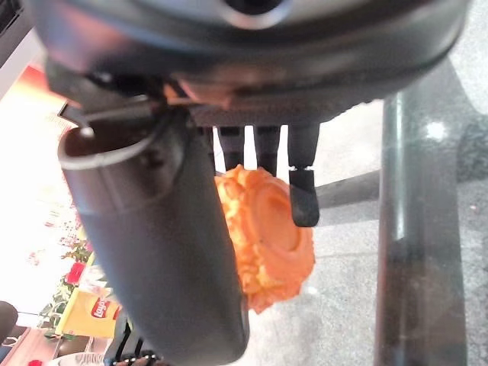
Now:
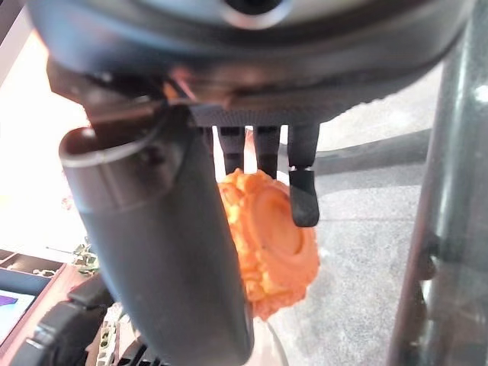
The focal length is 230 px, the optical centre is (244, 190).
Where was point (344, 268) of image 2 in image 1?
[329, 309]
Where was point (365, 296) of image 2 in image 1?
[353, 338]
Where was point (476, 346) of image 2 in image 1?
out of view
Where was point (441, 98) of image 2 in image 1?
[382, 148]
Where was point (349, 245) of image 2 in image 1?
[331, 283]
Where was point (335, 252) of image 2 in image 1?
[319, 292]
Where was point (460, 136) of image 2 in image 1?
[401, 181]
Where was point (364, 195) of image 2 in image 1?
[339, 231]
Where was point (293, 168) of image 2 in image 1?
on the gripper
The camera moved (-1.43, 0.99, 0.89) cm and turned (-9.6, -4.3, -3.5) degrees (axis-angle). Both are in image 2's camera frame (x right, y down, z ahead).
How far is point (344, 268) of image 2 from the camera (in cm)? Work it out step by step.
In image 1: (329, 309)
Lens distortion: small
With the camera's turn undone = (329, 309) rotated by (9.6, 4.3, 3.5) degrees = (336, 271)
Disparity in x = 336 - 344 = -8 px, too small to triangulate
Estimated depth: about 55.4 cm
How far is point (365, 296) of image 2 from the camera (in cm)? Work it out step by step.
In image 1: (353, 338)
Lens distortion: small
With the camera's turn undone = (353, 338) rotated by (9.6, 4.3, 3.5) degrees = (356, 299)
Disparity in x = 356 - 365 = -9 px, too small to triangulate
Estimated depth: about 49.4 cm
